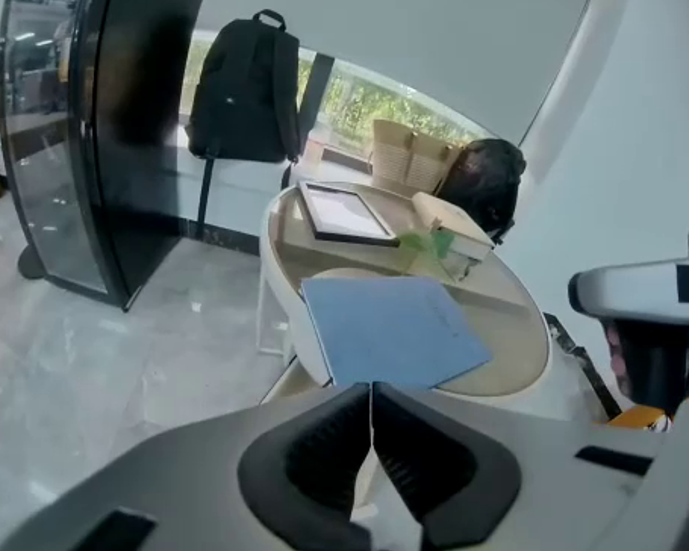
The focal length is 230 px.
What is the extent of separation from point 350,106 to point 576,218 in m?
1.251

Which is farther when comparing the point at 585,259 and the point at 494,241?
the point at 585,259

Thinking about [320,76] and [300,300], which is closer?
[300,300]

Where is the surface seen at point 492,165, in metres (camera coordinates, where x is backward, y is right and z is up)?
(-0.652, 0.507, 0.385)

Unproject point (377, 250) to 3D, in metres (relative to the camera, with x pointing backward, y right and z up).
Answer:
(-0.378, 0.055, 0.042)

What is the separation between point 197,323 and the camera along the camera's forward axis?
65.6 cm

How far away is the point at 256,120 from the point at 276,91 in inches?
4.81

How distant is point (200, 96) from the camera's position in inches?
21.26

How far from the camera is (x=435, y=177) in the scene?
0.808 m

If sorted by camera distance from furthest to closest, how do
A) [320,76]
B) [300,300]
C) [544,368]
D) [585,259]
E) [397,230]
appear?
1. [585,259]
2. [320,76]
3. [397,230]
4. [544,368]
5. [300,300]

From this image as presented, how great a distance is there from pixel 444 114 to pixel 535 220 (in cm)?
66.4

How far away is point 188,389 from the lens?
503 mm

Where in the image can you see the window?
(386, 102)

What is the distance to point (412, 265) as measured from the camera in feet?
1.252

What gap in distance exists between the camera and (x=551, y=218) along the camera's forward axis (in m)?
0.821

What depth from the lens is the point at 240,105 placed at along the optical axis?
59.1 centimetres

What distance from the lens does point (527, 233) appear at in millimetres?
881

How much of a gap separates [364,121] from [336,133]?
14.2 cm
